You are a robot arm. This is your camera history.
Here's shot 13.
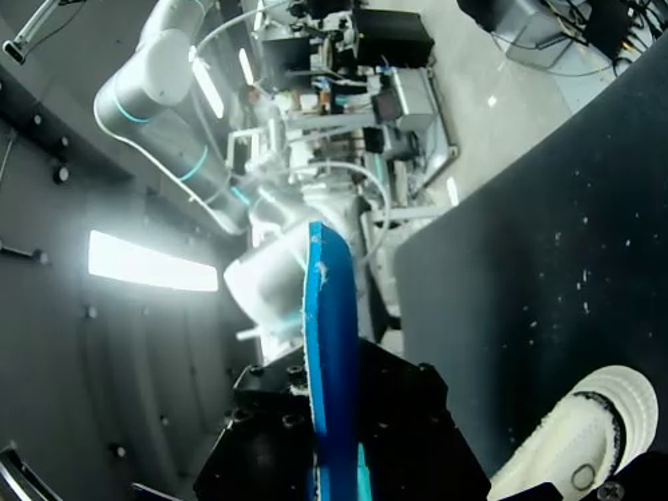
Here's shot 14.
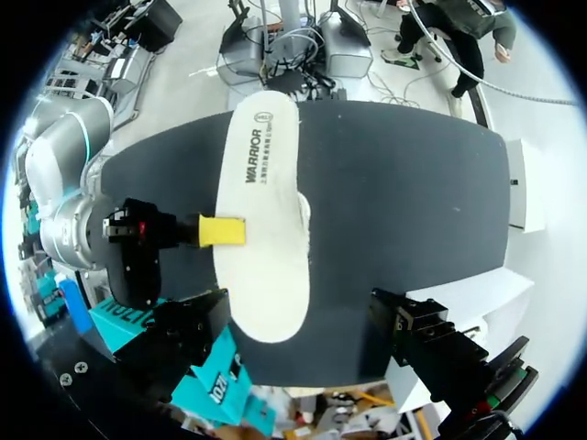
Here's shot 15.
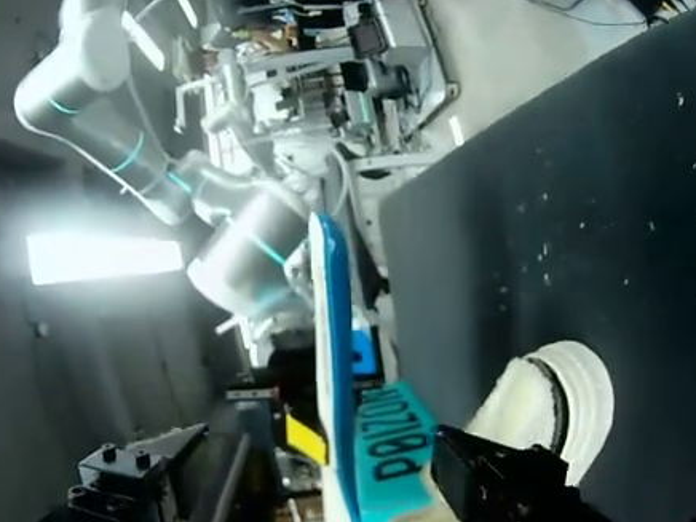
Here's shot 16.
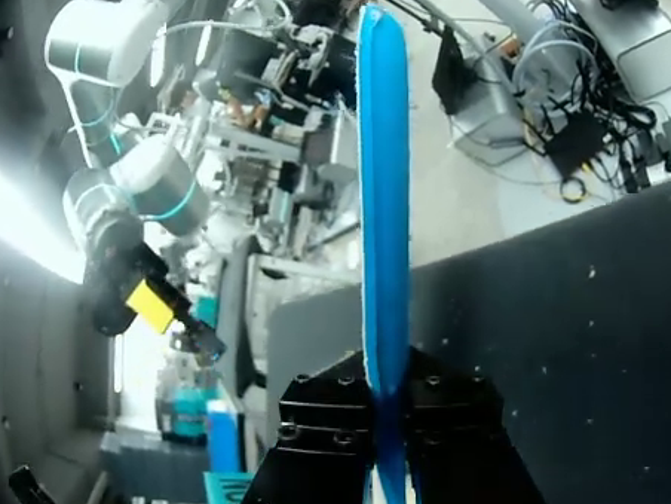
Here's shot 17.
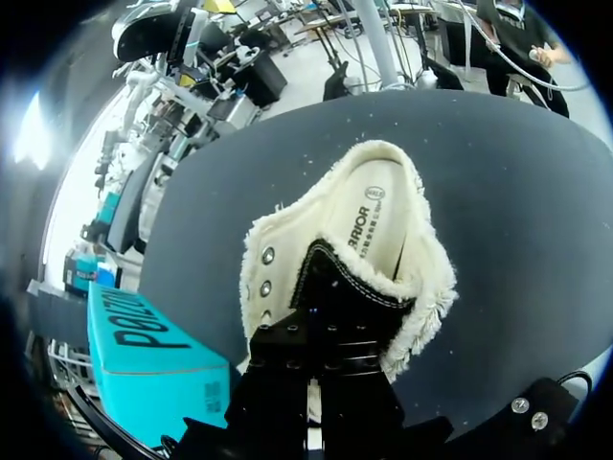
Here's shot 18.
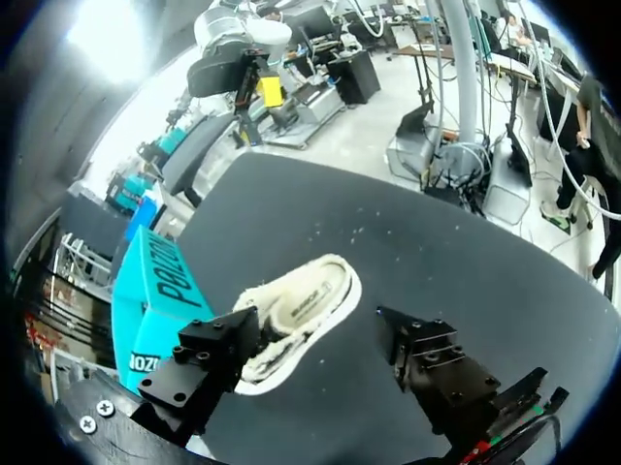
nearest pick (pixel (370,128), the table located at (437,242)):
The table located at (437,242)
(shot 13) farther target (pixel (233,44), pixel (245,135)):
Pixel (233,44)
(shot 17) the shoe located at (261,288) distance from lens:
0.10 m
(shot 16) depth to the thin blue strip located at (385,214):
0.07 m
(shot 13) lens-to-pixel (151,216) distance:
2.87 m
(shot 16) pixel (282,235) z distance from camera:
3.34 m
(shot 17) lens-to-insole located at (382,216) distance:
0.14 m
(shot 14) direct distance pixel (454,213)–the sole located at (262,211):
0.38 m
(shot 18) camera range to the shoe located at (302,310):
0.26 m
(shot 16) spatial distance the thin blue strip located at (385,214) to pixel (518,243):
0.16 m
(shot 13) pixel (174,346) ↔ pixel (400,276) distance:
3.74 m
